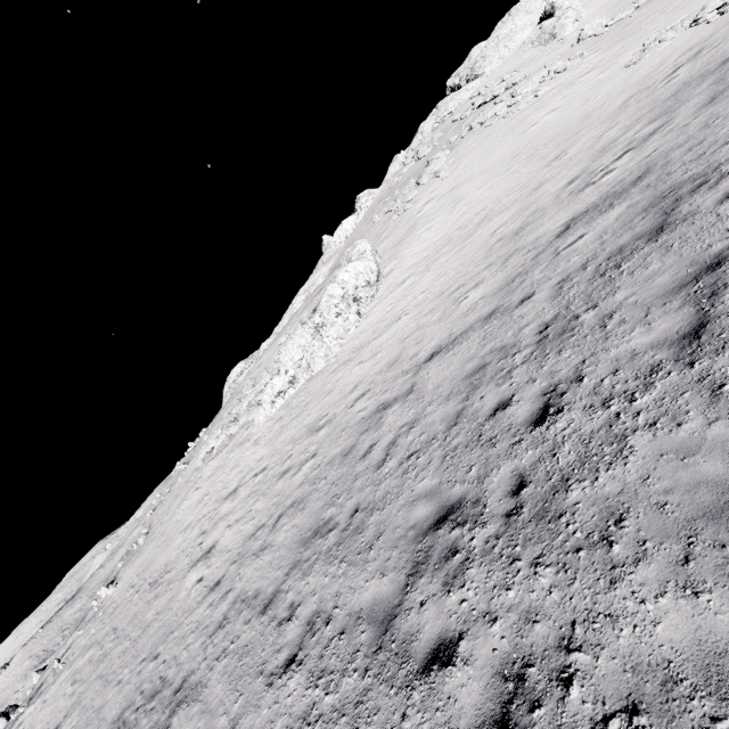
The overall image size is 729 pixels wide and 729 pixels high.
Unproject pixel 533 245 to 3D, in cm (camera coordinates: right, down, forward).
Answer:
(569, -400, 1226)

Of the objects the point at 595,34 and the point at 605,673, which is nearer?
the point at 605,673

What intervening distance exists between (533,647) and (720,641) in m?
1.50

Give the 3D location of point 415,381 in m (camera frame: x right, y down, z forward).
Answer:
(1.55, 0.50, 11.14)

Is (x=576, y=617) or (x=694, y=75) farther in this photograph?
(x=694, y=75)

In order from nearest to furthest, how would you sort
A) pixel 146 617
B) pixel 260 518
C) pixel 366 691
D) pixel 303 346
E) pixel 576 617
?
pixel 576 617, pixel 366 691, pixel 260 518, pixel 146 617, pixel 303 346

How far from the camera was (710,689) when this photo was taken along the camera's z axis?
8.33ft

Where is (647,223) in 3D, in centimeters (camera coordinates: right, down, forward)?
(636, -316, 819)

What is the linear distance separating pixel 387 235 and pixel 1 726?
4807 centimetres

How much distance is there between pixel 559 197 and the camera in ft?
45.7

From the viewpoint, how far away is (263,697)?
6023 mm

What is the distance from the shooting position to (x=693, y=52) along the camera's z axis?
52.3 feet

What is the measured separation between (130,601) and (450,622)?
18.3 m

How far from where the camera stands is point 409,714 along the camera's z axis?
399 cm

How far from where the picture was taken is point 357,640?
17.6ft

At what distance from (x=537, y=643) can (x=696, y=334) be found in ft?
14.5

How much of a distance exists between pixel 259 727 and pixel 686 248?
10.7 metres

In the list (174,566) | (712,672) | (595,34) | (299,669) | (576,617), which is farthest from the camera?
(595,34)

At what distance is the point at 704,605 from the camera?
2.87 m

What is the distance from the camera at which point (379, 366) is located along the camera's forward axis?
1435 centimetres

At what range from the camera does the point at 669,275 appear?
247 inches

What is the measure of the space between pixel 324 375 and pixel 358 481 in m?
10.2

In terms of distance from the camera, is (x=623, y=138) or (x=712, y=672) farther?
(x=623, y=138)
